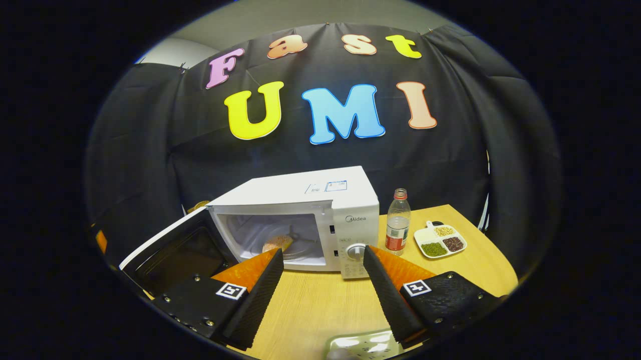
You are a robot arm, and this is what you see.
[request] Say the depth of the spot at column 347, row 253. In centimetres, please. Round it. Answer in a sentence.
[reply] In this image, the depth of the spot at column 347, row 253 is roughly 28 cm.
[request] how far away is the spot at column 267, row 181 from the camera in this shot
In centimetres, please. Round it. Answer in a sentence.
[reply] Seen from the camera, the spot at column 267, row 181 lies at a depth of 50 cm.
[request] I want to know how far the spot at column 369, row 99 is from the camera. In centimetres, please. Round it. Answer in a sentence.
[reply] The distance from the camera to the spot at column 369, row 99 is 62 cm.
